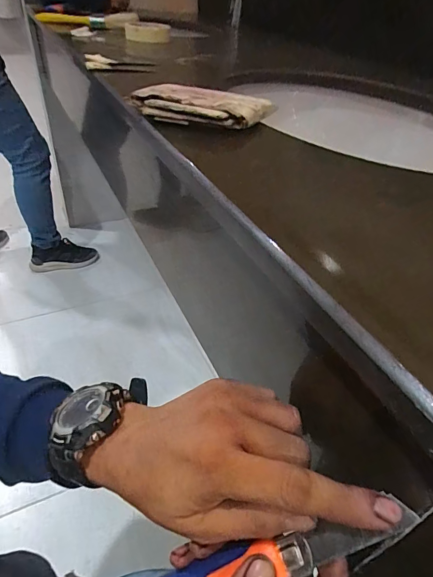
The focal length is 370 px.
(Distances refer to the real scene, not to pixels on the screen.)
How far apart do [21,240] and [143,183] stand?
0.600m

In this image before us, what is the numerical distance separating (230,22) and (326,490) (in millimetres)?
1280

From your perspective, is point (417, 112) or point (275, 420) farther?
point (417, 112)

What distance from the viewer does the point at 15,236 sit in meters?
1.647

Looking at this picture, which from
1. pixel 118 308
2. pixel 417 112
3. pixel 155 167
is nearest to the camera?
pixel 417 112

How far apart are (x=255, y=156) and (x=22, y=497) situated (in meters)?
0.898

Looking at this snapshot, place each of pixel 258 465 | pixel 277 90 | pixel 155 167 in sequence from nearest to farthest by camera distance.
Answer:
pixel 258 465 → pixel 277 90 → pixel 155 167

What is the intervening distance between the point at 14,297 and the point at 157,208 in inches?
29.70

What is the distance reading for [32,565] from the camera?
421 millimetres

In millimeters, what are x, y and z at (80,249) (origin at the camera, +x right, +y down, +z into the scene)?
(-547, -160, 1494)

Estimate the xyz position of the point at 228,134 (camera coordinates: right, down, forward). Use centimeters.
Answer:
(1.1, -14.7, 35.4)

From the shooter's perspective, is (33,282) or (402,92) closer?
(402,92)

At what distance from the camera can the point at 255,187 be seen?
1.247 feet

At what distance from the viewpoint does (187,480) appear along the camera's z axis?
0.199 m

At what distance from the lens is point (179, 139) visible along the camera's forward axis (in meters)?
0.355

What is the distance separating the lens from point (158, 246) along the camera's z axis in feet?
5.759

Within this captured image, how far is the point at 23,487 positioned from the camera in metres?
0.855

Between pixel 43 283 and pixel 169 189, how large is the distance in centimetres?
66.7

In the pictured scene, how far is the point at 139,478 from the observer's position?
219 millimetres

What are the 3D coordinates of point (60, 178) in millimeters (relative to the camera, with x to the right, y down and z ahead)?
(-718, -508, 1706)

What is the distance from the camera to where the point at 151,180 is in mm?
1575

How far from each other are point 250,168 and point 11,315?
1187 millimetres

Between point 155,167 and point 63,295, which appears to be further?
point 155,167
